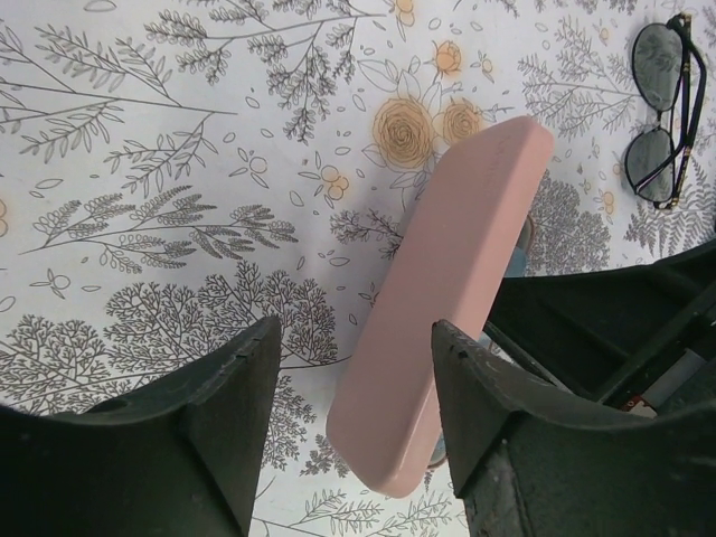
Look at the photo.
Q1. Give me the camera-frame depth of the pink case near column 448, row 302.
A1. About 167 millimetres.

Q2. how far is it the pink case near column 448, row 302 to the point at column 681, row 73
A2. About 328 millimetres.

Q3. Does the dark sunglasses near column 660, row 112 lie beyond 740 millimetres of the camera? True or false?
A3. False.

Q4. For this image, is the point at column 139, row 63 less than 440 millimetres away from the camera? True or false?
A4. True.

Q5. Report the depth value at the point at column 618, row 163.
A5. About 324 millimetres.

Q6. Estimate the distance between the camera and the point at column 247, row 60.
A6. About 204 millimetres.

